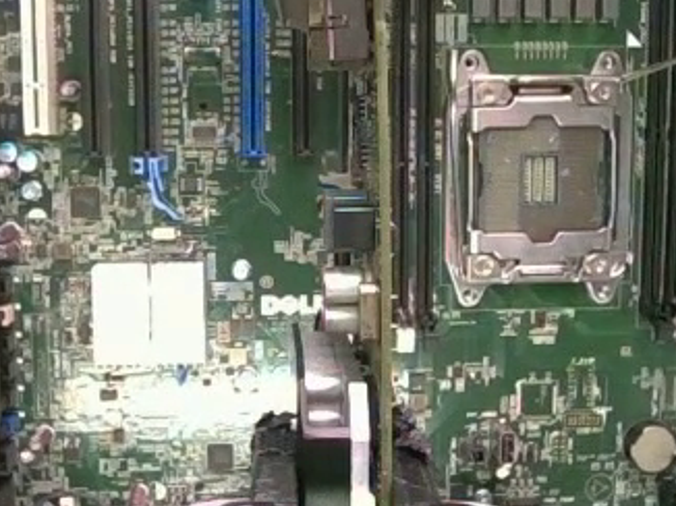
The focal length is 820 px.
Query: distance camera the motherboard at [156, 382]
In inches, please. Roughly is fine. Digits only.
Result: 13
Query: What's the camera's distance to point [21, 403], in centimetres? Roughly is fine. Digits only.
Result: 33
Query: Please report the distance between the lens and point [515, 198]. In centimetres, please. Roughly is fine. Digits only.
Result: 33
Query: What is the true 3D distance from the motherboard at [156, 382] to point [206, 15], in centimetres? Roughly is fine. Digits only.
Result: 15
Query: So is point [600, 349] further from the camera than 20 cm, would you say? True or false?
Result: true
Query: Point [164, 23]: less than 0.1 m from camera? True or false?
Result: false
